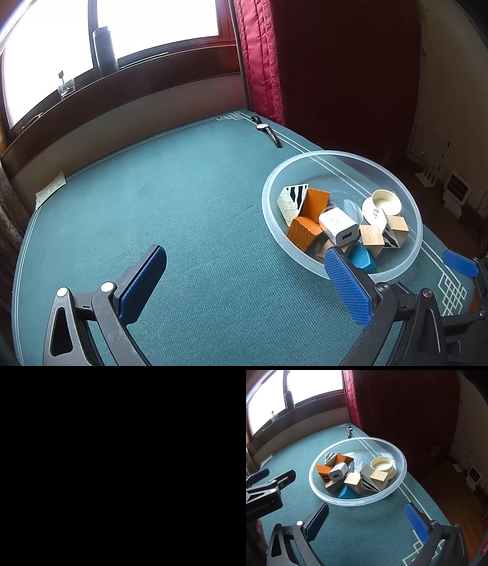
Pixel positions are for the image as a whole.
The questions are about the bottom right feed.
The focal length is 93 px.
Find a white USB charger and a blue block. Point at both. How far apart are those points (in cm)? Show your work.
White USB charger: pixel (338, 471), depth ≈ 17.0 cm
Blue block: pixel (347, 492), depth ≈ 16.2 cm
Difference in the image plane ≈ 4.3 cm
Depth difference = 17.0 − 16.2 = 0.8 cm
Total distance = √(difference in the image plane² + depth difference²) = √(4.3² + 0.8²) = 4.4 cm
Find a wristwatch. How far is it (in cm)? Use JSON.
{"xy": [349, 431], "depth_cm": 38.7}
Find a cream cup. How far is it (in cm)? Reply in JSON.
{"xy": [383, 465], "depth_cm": 21.3}
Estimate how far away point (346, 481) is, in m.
0.168
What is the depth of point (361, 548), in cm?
11.1
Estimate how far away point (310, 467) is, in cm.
25.6
